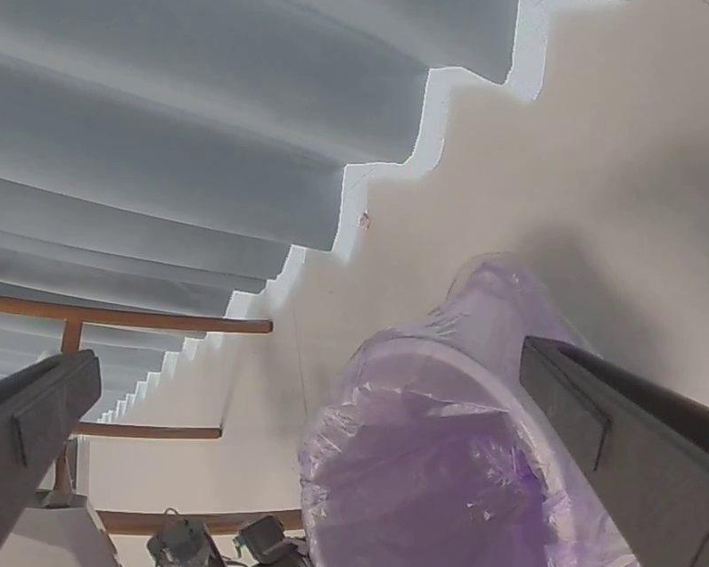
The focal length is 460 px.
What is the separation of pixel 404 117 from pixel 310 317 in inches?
15.57

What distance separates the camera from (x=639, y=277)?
38.7cm

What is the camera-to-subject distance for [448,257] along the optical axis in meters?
0.58

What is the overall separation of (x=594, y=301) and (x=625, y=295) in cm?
3.2

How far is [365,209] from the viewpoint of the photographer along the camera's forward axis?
0.73 metres

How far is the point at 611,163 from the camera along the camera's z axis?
40.6 centimetres

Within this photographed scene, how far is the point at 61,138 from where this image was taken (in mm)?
497

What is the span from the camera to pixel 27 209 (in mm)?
599

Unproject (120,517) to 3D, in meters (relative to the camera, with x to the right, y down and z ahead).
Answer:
(-0.259, 0.288, 0.501)

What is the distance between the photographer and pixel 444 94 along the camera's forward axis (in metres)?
0.59

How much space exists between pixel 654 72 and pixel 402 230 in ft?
1.26

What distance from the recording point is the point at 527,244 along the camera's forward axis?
48.7 cm

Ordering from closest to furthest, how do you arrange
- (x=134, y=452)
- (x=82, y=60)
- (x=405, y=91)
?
(x=82, y=60) < (x=405, y=91) < (x=134, y=452)

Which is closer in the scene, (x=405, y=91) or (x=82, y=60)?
(x=82, y=60)

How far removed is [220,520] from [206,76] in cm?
52.8

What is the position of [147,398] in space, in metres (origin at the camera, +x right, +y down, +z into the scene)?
(-0.702, 0.428, 1.563)

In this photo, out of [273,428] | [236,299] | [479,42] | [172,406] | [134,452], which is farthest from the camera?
[134,452]

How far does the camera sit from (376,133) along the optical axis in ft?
1.92

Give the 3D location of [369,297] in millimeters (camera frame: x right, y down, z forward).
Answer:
(23, 21, 705)

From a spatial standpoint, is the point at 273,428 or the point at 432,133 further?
the point at 273,428

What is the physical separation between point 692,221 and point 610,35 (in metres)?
0.21

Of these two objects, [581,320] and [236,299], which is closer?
[581,320]

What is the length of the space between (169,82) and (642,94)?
0.48 m
